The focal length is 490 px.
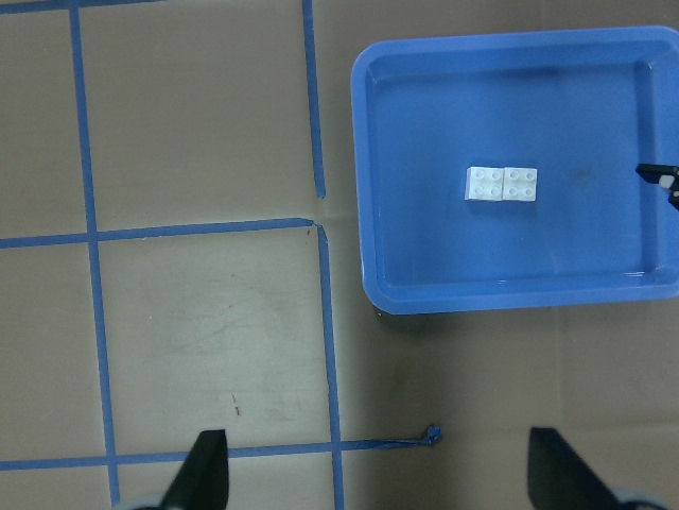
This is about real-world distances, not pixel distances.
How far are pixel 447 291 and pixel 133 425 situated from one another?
362mm

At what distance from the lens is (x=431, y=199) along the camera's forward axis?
0.509 metres

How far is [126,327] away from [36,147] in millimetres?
212

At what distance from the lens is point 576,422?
51.7 cm

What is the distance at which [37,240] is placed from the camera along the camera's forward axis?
1.699 ft

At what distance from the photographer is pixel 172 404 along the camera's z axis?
0.523 m

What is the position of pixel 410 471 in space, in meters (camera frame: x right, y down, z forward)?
(0.070, 0.231, 0.522)

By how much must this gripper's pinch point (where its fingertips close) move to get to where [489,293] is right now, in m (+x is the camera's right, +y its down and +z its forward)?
(0.132, -0.019, 0.326)

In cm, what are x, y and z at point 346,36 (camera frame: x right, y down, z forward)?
(0.2, -22.3, 50.5)

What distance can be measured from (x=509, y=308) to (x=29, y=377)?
0.516 metres

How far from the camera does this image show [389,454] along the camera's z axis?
0.522m

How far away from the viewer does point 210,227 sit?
0.515m

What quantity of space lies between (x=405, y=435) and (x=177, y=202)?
344mm

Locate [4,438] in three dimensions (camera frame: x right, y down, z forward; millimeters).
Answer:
(-367, 199, 527)

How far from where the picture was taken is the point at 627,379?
51.5cm

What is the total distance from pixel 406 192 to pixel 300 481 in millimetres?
327

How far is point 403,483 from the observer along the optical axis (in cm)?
52.3

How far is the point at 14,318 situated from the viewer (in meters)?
0.521

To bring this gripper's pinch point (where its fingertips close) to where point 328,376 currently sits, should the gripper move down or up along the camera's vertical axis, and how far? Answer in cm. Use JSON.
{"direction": "down", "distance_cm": 7.1}

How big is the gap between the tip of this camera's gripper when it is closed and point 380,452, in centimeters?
39.3

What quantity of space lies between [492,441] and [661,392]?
18.5cm

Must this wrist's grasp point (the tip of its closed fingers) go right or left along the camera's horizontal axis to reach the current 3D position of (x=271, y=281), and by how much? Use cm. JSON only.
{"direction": "left", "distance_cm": 8.9}
